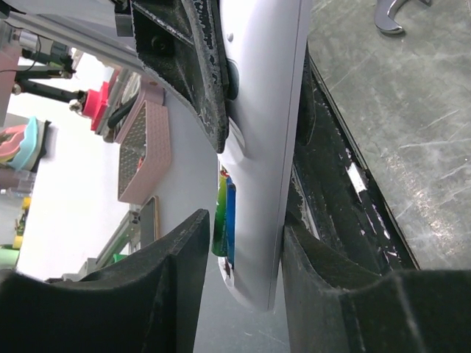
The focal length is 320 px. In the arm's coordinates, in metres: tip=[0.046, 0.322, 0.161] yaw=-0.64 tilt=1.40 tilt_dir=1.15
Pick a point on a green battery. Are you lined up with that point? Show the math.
Green battery: at (220, 245)
Where the gripper would land if lowered vertically: (409, 251)
Gap right in the image ≈ -0.006 m
Gap up in the image ≈ -0.014 m
Image right, in the arm's axes = (cos(yaw), sin(yaw)) = (cos(-0.64), sin(-0.64)) = (0.802, -0.597)
Image up, in the arm's axes = (-sin(yaw), cos(yaw)) = (0.597, 0.802)
Move = gap right × image right + gap up × image up = -0.006 × (0.802, -0.597) + (-0.014) × (0.597, 0.802) = (-0.013, -0.008) m
Target = tip + move = (0.046, 0.322) + (-0.013, -0.008) = (0.033, 0.314) m
Distance to move = √((-0.013)² + (-0.008)²) = 0.015 m
Lined up (within 0.02 m)? 0.015 < 0.02, so yes
